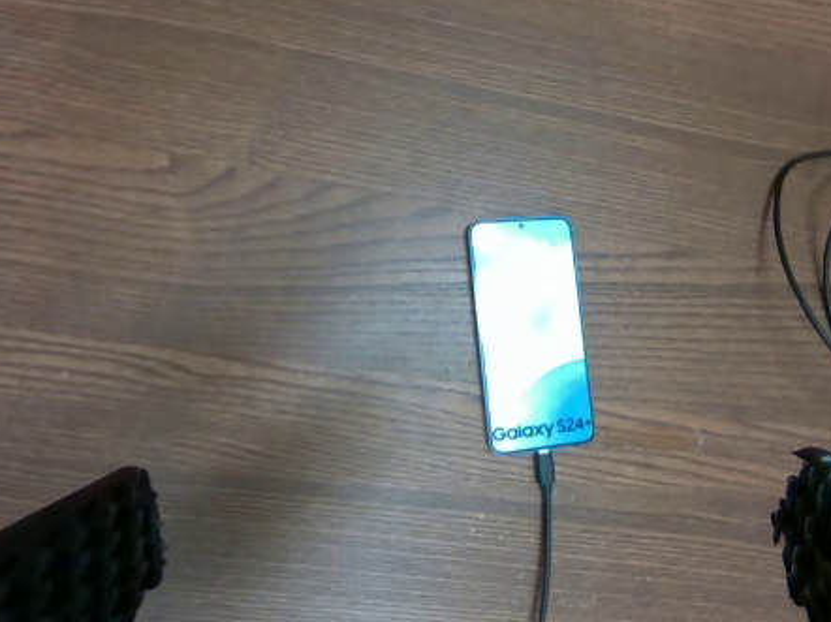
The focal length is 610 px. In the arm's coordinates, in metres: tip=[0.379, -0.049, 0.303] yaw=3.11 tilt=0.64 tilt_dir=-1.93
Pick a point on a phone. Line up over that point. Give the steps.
Phone: pixel (529, 309)
Where the gripper would land: (339, 402)
Offset right in the image ~ 0.125 m
Offset up in the image ~ 0.064 m
Image right, in the arm's axes = (cos(yaw), sin(yaw)) = (cos(3.11), sin(3.11)) = (-1.000, 0.032)
Image up, in the arm's axes = (-sin(yaw), cos(yaw)) = (-0.032, -1.000)
Move = offset right * image right + offset up * image up = 0.125 * (-1.000, 0.032) + 0.064 * (-0.032, -1.000) = (-0.127, -0.060) m
New position = tip + move = (0.379, -0.049) + (-0.127, -0.060) = (0.252, -0.109) m
Distance to move = sqrt((-0.127)**2 + (-0.060)**2) = 0.140 m
Already lined up (within 0.02 m)? 0.140 >= 0.02, so no
